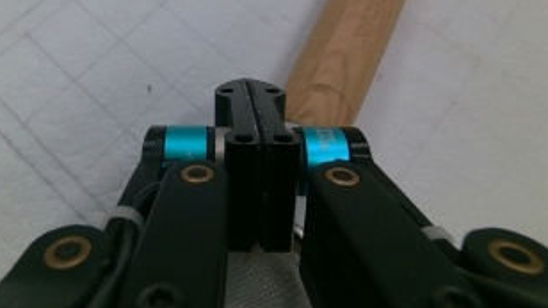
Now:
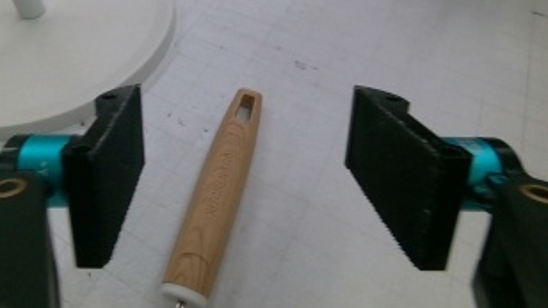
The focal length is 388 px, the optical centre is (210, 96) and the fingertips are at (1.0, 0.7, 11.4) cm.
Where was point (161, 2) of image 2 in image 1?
out of view
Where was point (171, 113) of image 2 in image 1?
out of view
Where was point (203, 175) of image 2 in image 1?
out of view
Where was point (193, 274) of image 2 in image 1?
[329, 116]
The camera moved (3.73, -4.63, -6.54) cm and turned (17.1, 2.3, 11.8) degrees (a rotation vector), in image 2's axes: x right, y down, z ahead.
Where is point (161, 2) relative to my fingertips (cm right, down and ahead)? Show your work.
Same point in image 1: out of view, so can't triangulate
Depth by eye ≈ 29.3 cm
Right of the camera = (x − centre x) × depth / focal length = (161 − 210) × 29.3 / 388 = -3.7 cm
Down from the camera = (y − centre y) × depth / focal length = (2 − 96) × 29.3 / 388 = -7.1 cm
Offset = (right, down, depth) − fingertips = (-3.7, -7.1, 29.3) − (1.0, 0.7, 11.4) = (-4.7, -7.8, 17.9) cm
Would the fingertips close on that exact spot? no
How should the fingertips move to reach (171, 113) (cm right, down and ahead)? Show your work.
Same point in image 1: out of view, so can't triangulate
Depth by eye ≈ 24.0 cm
Right of the camera = (x − centre x) × depth / focal length = (171 − 210) × 24.0 / 388 = -2.4 cm
Down from the camera = (y − centre y) × depth / focal length = (113 − 96) × 24.0 / 388 = 1.1 cm
Offset = (right, down, depth) − fingertips = (-2.4, 1.1, 24.0) − (1.0, 0.7, 11.4) = (-3.4, 0.4, 12.6) cm
Would the fingertips close on that exact spot? no
